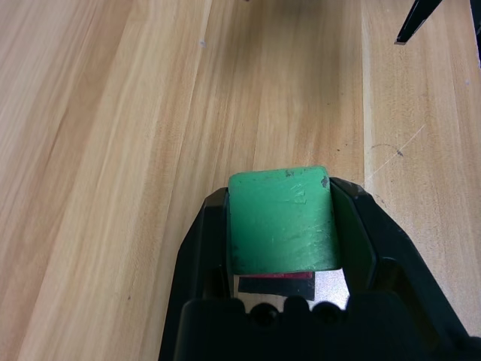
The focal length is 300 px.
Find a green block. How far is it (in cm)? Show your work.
Position in the image: (282, 227)
Endpoints: (280, 169), (286, 272)
Size in the image = √((286 - 280)² + (272 - 169)²) = 103 px
True size ≈ 3.9 cm
Distance = focal length × true size / size in the image = 300 × 3.9 / 103 = 11.4 cm
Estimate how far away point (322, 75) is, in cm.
24.5
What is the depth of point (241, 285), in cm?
19.7
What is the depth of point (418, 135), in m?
0.221
